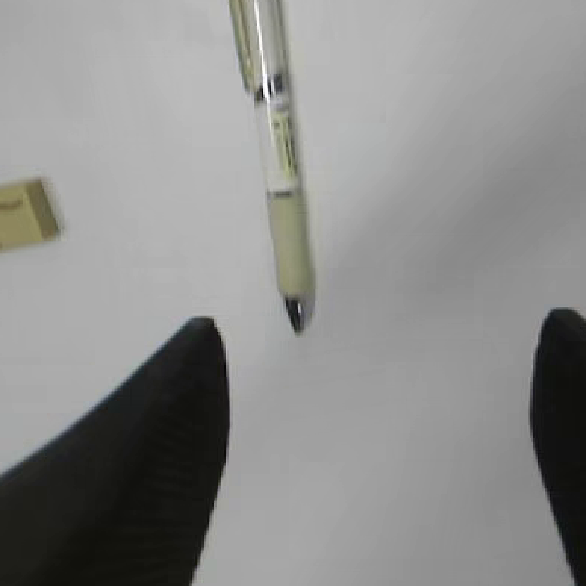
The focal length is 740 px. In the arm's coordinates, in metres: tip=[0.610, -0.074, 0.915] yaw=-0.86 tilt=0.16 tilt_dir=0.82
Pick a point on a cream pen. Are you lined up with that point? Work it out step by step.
Cream pen: pixel (273, 138)
Where the gripper would land: (381, 183)
Offset right in the picture ≈ -0.035 m
Offset up in the picture ≈ 0.017 m
Picture right, in the arm's axes = (cos(yaw), sin(yaw)) = (cos(-0.86), sin(-0.86)) = (0.652, -0.758)
Picture up, in the arm's axes = (-sin(yaw), cos(yaw)) = (0.758, 0.652)
Move = offset right * picture right + offset up * picture up = -0.035 * (0.652, -0.758) + 0.017 * (0.758, 0.652) = (-0.010, 0.038) m
Target = tip + move = (0.610, -0.074) + (-0.010, 0.038) = (0.600, -0.036) m
Length of the move = sqrt((-0.010)^2 + 0.038^2) = 0.039 m
Lined up (within 0.02 m)? 0.039 >= 0.02, so no
